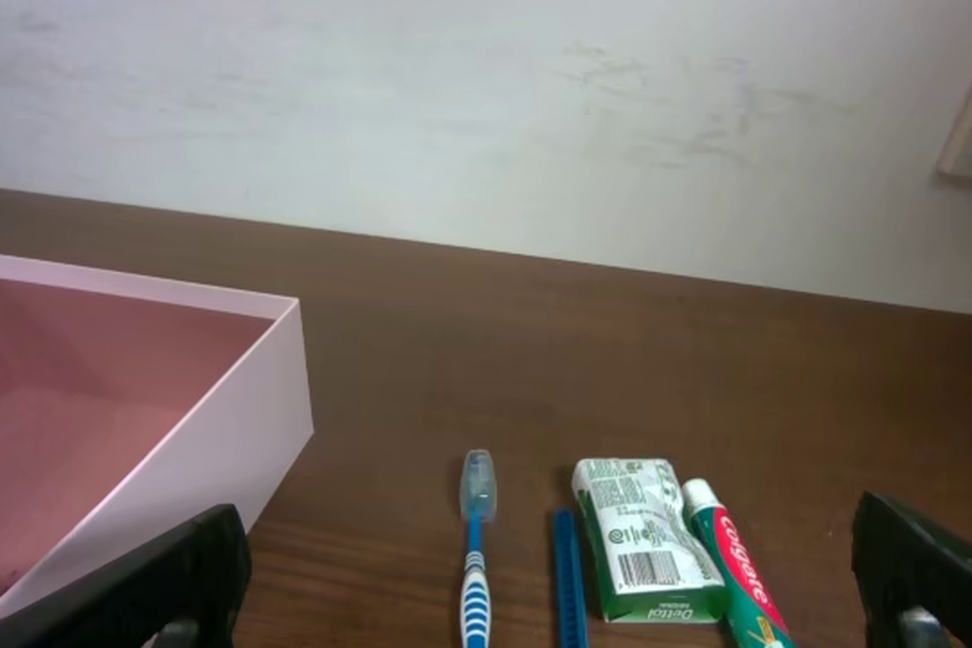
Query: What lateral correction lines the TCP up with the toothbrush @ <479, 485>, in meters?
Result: Looks like 0.026 m to the left.
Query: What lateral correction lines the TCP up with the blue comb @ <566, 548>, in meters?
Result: Looks like 0.018 m to the right.
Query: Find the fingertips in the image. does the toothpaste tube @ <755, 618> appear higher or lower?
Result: The toothpaste tube @ <755, 618> is lower in the image.
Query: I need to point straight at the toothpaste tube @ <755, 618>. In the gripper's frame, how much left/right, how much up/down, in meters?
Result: Go 0.099 m to the right and 0.152 m down.
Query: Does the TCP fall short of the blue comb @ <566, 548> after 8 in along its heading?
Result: no
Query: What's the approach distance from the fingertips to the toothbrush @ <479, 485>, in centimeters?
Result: 16.9 cm from the fingertips.
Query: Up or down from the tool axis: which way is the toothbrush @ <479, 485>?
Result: In the gripper's own frame, pointing straight at the toothbrush @ <479, 485> requires the gripper to move down.
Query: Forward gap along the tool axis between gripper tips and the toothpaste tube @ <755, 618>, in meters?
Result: About 0.106 m.
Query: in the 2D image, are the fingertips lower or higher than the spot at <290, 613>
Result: The fingertips are higher in the 2D image.
